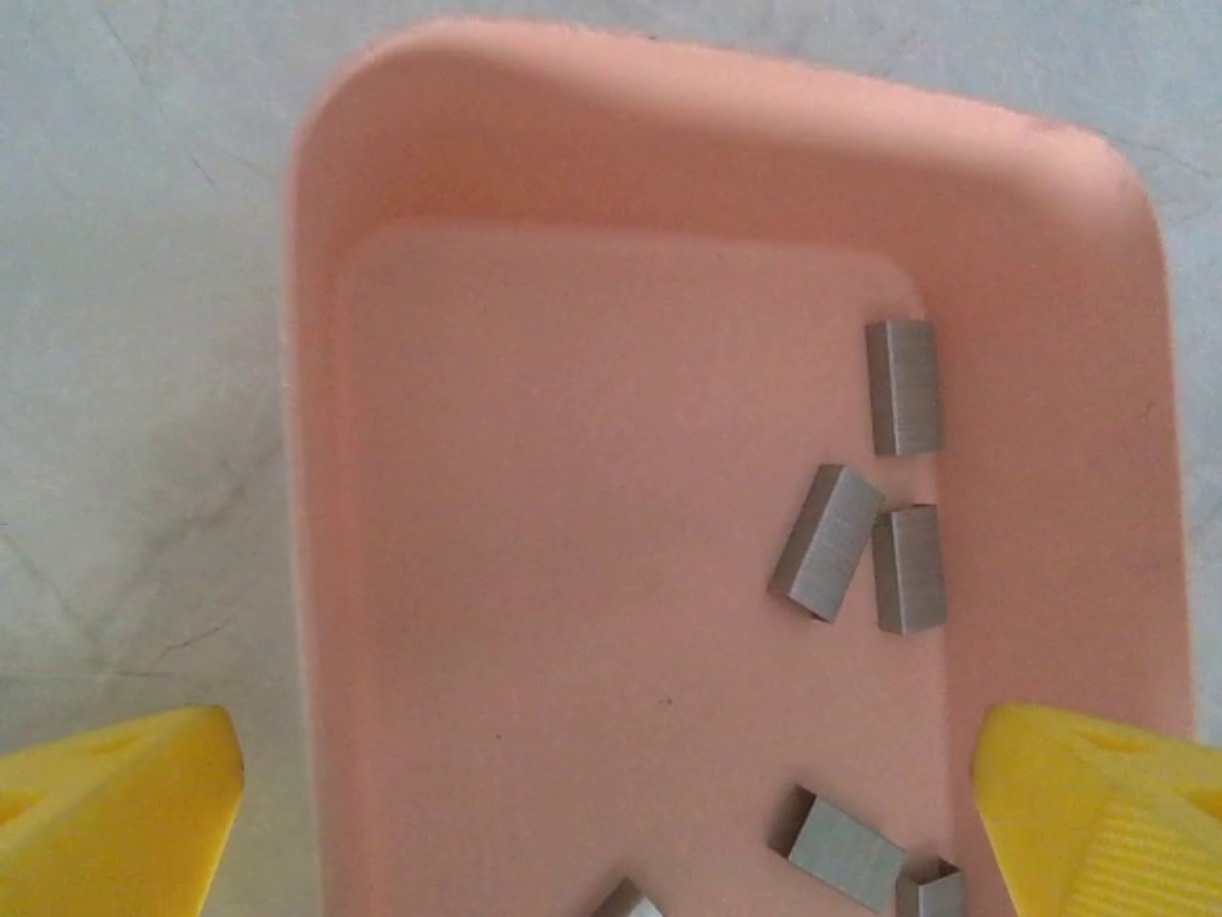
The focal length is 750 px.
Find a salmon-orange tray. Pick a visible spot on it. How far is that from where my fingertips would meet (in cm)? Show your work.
Where the fingertips would meet: pixel (606, 744), depth ≈ 9.3 cm
Salmon-orange tray: pixel (573, 172), depth ≈ 10.3 cm
Ahead = object depth - fingertip depth = 10.3 - 9.3 = 1.0 cm
Right of the fingertips ≈ -0.4 cm
Down from the fingertips ≈ -7.5 cm
Distance = sqrt(ahead^2 + right^2 + down^2) = sqrt(1.0^2 + (-0.4)^2 + (-7.5)^2) = 7.6 cm
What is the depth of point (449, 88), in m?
0.08
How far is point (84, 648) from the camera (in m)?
0.10
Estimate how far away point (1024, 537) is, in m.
0.14
